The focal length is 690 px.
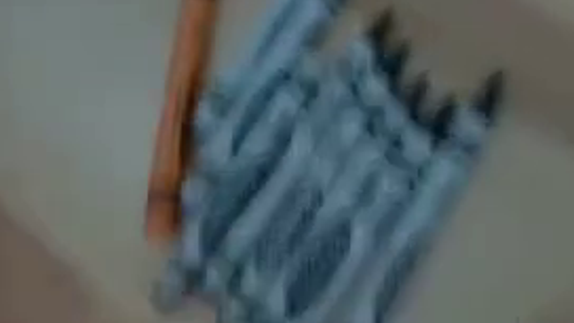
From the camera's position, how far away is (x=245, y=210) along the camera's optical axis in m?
0.187

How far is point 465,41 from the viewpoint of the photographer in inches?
7.05

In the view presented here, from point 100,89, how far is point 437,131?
0.102m

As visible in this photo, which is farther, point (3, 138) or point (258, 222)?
point (3, 138)

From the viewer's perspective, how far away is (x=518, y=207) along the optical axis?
168 mm

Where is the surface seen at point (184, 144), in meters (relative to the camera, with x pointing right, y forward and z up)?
(-0.029, 0.201, 0.004)

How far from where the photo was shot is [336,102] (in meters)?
0.185

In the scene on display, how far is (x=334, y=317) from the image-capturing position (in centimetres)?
17.6

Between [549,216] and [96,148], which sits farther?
[96,148]

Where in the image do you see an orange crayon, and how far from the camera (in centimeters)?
(178, 81), 20.2 centimeters

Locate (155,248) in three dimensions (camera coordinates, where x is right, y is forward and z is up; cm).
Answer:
(-3.7, 20.1, -2.5)

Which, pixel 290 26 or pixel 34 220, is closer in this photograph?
pixel 290 26

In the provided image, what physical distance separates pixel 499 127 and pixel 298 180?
0.054 m

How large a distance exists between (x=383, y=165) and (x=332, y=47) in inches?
1.42

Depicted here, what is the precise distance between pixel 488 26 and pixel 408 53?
0.86 inches

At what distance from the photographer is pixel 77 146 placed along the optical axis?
0.213 meters

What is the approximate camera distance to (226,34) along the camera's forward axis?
0.662 feet

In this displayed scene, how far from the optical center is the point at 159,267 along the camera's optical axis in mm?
199
